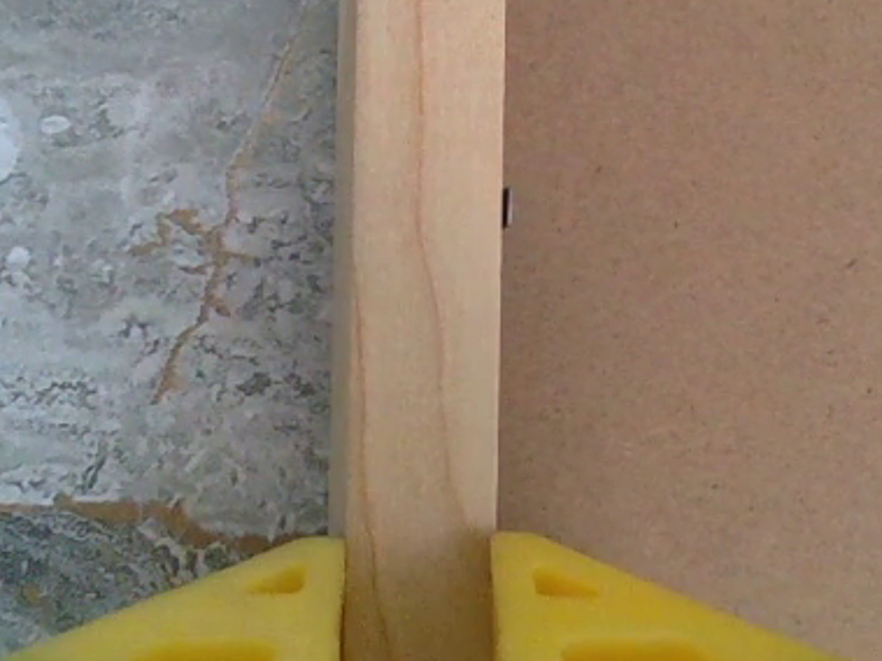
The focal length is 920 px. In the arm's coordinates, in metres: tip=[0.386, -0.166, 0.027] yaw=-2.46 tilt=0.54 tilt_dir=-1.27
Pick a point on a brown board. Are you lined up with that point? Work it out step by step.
Brown board: pixel (820, 280)
Going straight down, the gripper lands at: (417, 591)
Offset right in the image ≈ 0.052 m
Offset up in the image ≈ 0.032 m
Image right, in the arm's axes = (cos(yaw), sin(yaw)) = (cos(-2.46), sin(-2.46)) = (-0.777, -0.630)
Image up, in the arm's axes = (-sin(yaw), cos(yaw)) = (0.630, -0.777)
Move = offset right × image right + offset up × image up = 0.052 × (-0.777, -0.630) + 0.032 × (0.630, -0.777) = (-0.020, -0.058) m
New position = tip + move = (0.386, -0.166) + (-0.020, -0.058) = (0.366, -0.224) m
Distance to move = √((-0.020)² + (-0.058)²) = 0.061 m
Lined up (within 0.02 m)? 0.061 ≥ 0.02, so no
